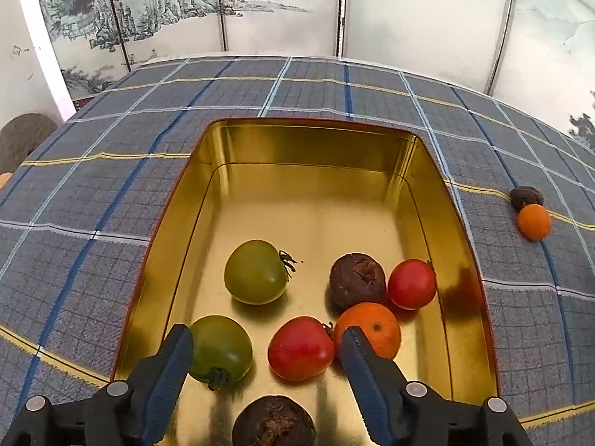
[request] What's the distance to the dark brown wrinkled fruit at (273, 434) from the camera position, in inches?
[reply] Depth: 4.4 in.
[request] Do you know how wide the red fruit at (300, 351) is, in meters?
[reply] Around 0.032 m across.
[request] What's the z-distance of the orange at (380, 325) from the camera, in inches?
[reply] The depth is 5.4 in.
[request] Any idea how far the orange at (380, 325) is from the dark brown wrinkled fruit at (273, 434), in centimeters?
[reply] I'd say 7.4 cm.
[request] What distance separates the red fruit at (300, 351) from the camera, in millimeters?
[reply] Looks like 136 mm.
